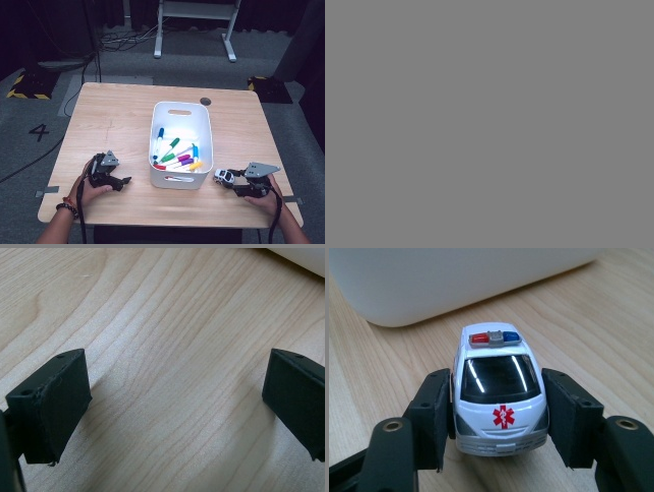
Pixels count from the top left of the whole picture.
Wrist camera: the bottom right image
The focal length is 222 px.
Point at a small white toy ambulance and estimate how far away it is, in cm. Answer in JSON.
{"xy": [498, 380], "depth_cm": 8.0}
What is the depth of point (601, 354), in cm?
15.5
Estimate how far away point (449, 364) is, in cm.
14.4
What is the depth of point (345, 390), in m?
0.130
